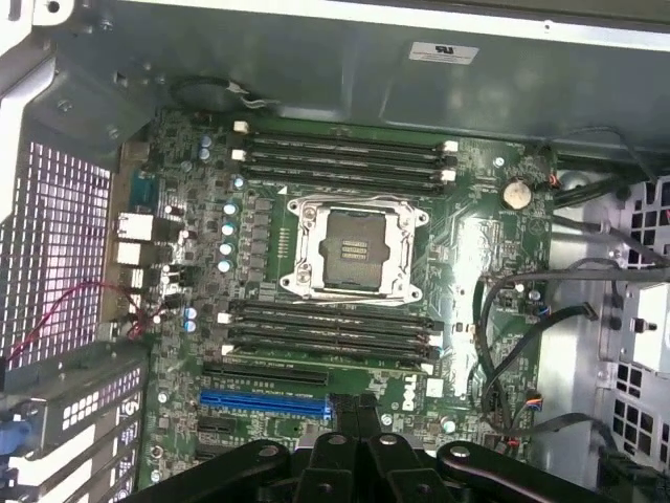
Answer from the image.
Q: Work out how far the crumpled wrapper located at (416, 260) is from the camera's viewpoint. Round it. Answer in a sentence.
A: No crumpled wrapper in view, so I can't say.
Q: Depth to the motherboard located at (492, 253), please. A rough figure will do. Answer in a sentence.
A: The depth is 302mm.
